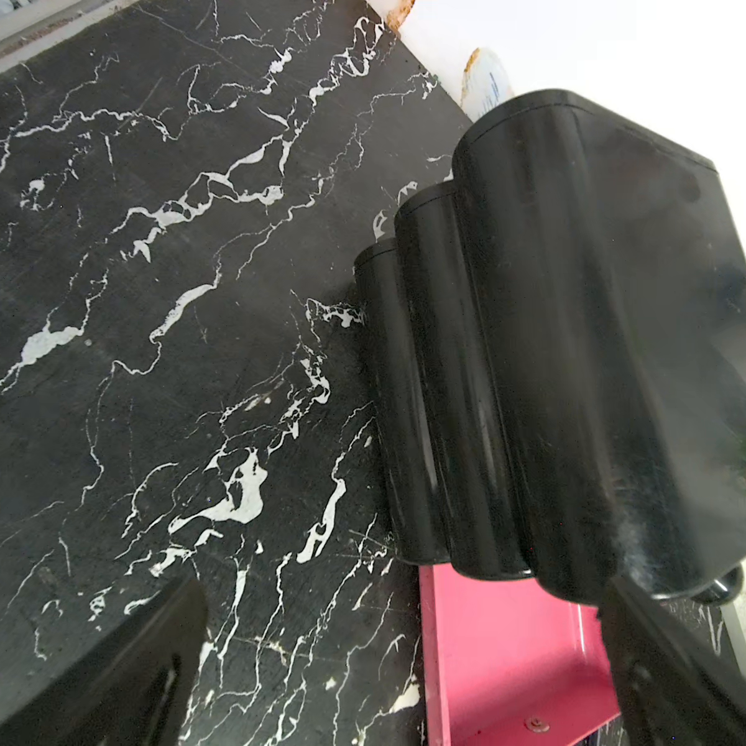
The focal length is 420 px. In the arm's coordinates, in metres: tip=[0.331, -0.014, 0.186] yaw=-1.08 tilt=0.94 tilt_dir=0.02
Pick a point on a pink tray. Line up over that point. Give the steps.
Pink tray: pixel (515, 654)
Going straight down, the gripper lands at: (244, 554)
Offset right in the picture: about 0.195 m
Offset up in the picture: about -0.070 m
Picture right, in the arm's axes = (cos(yaw), sin(yaw)) = (cos(-1.08), sin(-1.08)) = (0.471, -0.882)
Picture up, in the arm's axes = (-sin(yaw), cos(yaw)) = (0.882, 0.471)
Move = offset right * picture right + offset up * picture up = 0.195 * (0.471, -0.882) + (-0.070) * (0.882, 0.471) = (0.030, -0.205) m
Goal = tip + move = (0.331, -0.014) + (0.030, -0.205) = (0.361, -0.219) m
Distance to move = sqrt(0.030^2 + (-0.205)^2) = 0.207 m
Lined up before the move (within 0.02 m)? 0.207 >= 0.02, so no
